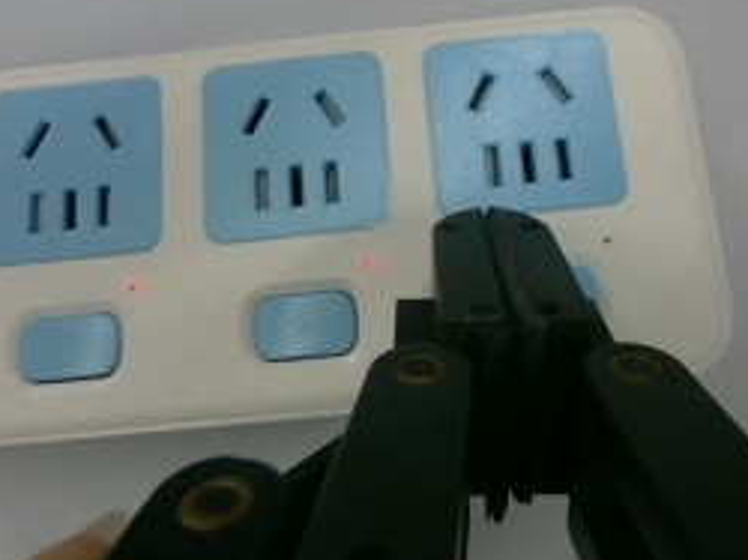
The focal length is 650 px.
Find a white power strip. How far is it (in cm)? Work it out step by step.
Location: (264, 220)
Opposite edges: (232, 49), (272, 419)
Size in pixels = sqrt((272 - 232)^2 + (419 - 49)^2) = 372 px
Real size ≈ 7.0 cm
Depth = focal length * real size / size in pixels = 650 * 7.0 / 372 = 12.2 cm
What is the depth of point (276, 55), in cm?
12.6
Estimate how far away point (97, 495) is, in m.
0.138
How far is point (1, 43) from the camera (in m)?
0.162
